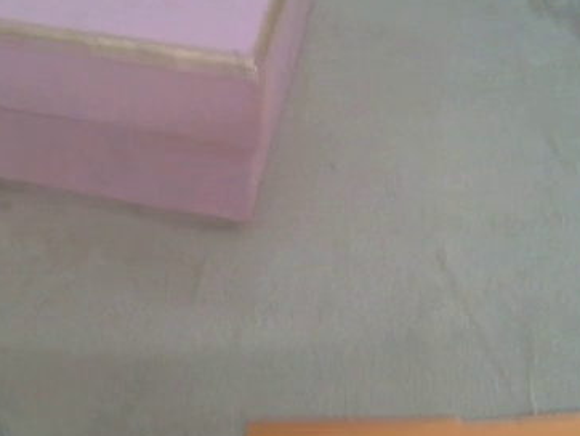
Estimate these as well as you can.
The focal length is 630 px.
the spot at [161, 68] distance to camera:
0.17 metres
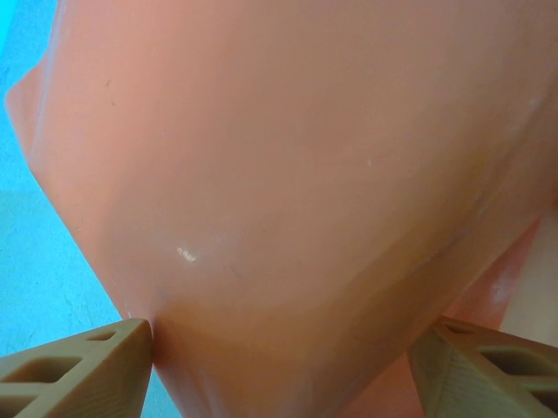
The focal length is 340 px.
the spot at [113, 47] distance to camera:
0.12 metres
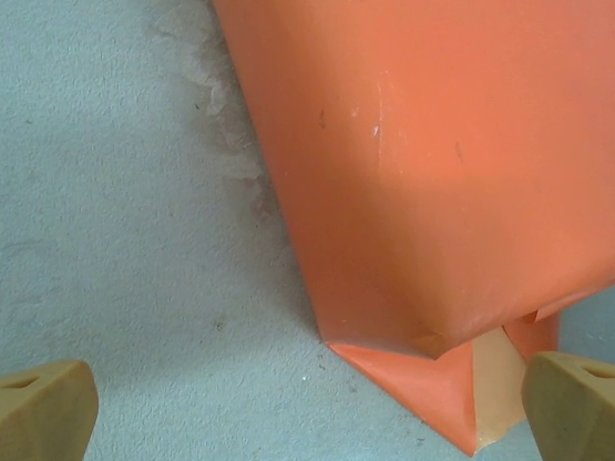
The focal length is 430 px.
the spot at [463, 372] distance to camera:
0.18 metres
